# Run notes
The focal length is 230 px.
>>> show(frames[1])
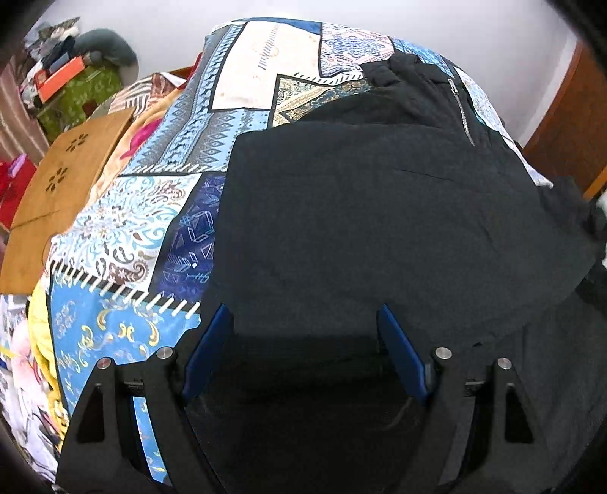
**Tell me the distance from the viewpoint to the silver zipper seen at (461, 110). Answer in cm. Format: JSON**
{"estimate_cm": 21}

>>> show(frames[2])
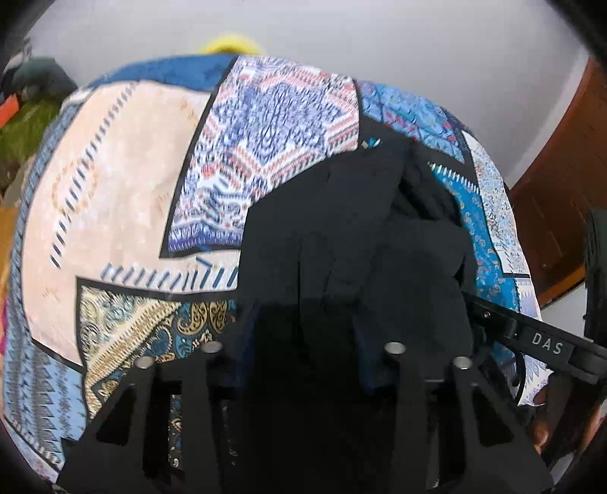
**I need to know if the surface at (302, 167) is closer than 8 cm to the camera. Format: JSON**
{"estimate": false}

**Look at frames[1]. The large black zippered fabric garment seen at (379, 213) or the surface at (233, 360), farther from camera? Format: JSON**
{"estimate": "large black zippered fabric garment seen at (379, 213)"}

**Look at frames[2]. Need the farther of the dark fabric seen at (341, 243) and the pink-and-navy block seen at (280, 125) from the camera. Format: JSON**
{"estimate": "pink-and-navy block"}

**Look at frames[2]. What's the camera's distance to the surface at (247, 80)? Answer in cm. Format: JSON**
{"estimate_cm": 22}

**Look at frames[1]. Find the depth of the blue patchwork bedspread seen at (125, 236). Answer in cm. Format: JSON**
{"estimate_cm": 14}

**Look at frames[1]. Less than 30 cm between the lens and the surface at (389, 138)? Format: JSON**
{"estimate": true}

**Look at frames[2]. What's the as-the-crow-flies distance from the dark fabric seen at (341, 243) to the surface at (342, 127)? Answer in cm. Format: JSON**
{"estimate_cm": 12}

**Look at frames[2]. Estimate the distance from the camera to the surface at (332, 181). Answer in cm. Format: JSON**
{"estimate_cm": 18}

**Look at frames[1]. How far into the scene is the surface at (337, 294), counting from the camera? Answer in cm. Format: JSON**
{"estimate_cm": 13}

